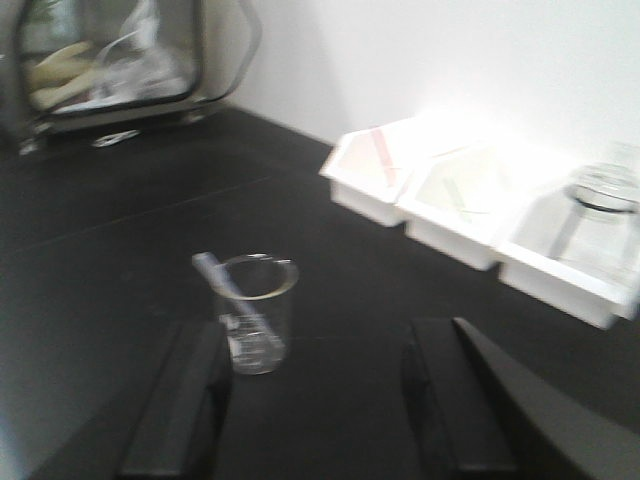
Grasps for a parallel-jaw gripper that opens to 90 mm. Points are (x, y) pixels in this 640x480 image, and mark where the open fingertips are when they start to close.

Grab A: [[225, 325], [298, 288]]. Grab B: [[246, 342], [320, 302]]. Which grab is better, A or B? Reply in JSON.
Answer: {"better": "A", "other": "slips"}

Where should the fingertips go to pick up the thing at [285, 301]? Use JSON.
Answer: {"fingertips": [[206, 299], [298, 296]]}

